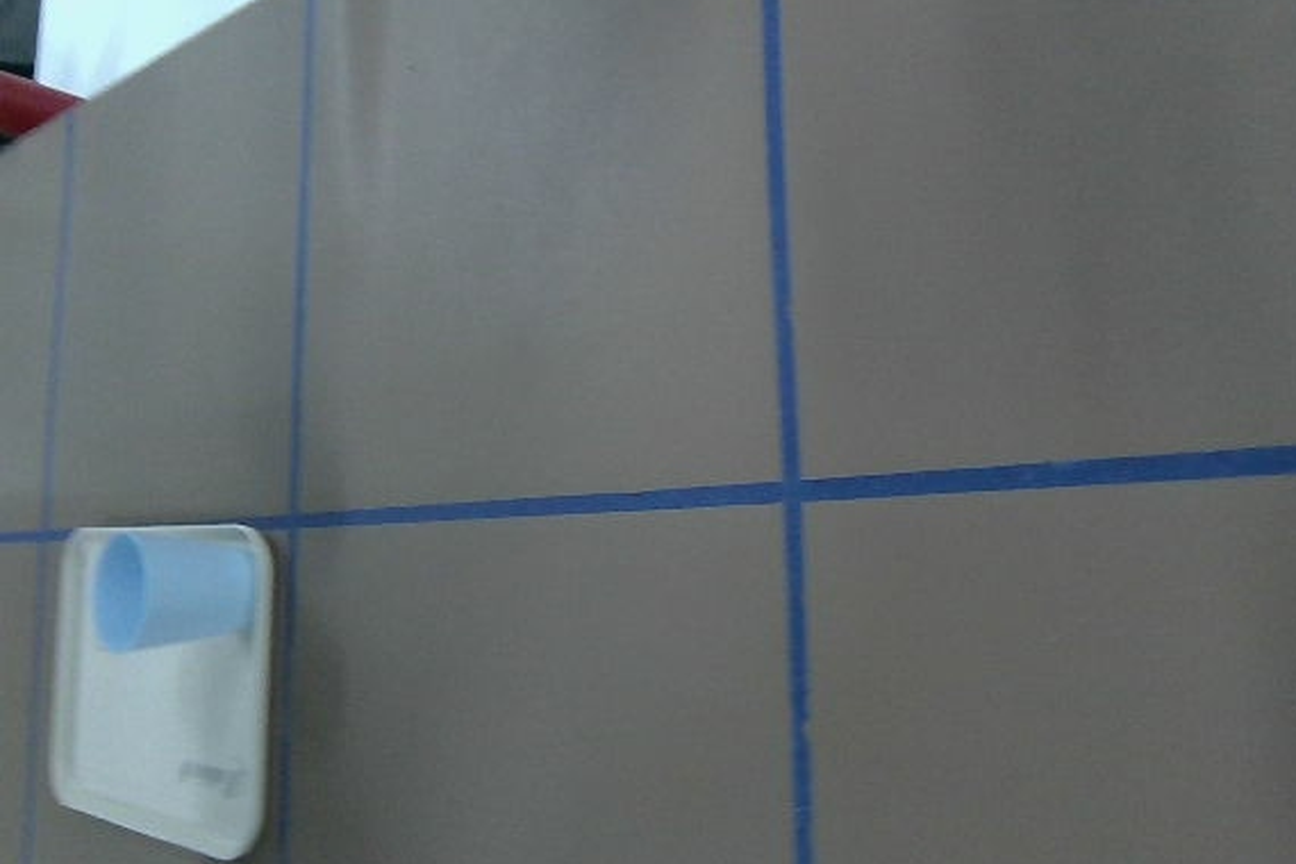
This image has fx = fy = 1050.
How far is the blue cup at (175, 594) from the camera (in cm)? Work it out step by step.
Actual span ~ 6.7 cm
Endpoints: (175, 537), (175, 642)
Span in the image = 642 - 537 = 105 px
Depth = focal length * actual span / span in the image = 1050 * 6.7 / 105 = 67.0 cm
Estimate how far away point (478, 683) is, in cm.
58.0
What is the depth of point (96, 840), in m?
0.828
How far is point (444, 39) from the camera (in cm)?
65.8
